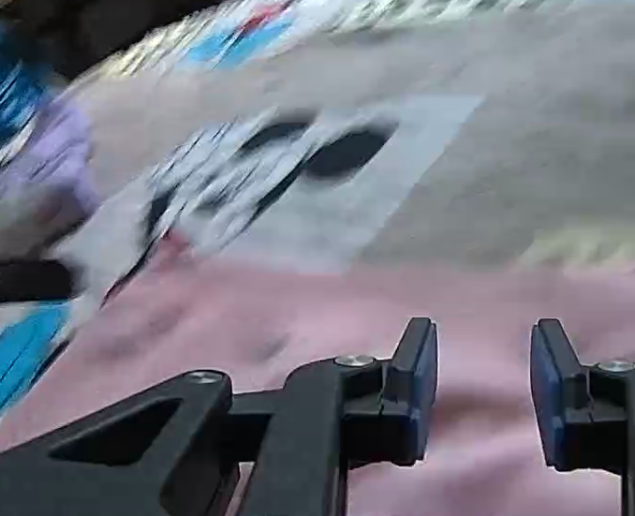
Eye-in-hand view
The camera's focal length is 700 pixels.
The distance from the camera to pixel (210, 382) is 9.5 centimetres.
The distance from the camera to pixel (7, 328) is 42.2 centimetres.
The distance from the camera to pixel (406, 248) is 30.1 centimetres.
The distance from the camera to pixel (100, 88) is 90.0 centimetres.
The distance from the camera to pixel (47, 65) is 146.5 centimetres.
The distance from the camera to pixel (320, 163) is 40.4 centimetres.
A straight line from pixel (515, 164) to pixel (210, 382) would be 25.2 centimetres long.
